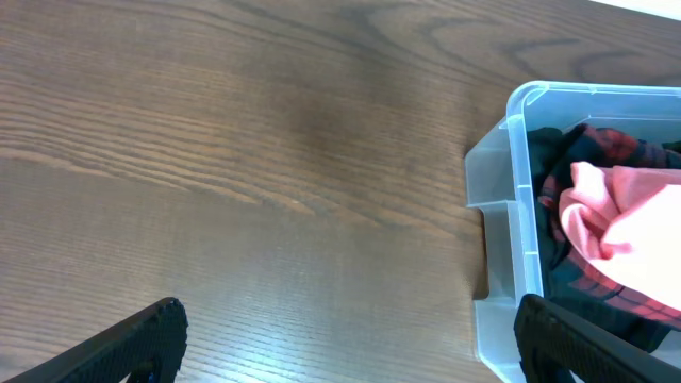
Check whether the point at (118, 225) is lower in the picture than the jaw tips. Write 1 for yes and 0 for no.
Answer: 0.
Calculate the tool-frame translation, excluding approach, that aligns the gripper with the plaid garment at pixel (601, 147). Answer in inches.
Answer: Right 9.5 inches / down 1.2 inches.
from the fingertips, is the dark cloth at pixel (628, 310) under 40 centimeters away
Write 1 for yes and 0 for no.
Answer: 1
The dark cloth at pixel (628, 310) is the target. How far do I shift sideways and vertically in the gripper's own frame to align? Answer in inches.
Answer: Right 9.7 inches / down 5.8 inches.
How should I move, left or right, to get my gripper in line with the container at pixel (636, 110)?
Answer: Right.
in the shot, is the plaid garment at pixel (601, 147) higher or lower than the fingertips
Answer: Higher.
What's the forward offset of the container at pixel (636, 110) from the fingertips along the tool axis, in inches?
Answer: 9.3 inches.
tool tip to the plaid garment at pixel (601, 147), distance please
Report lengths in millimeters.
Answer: 338 millimeters.
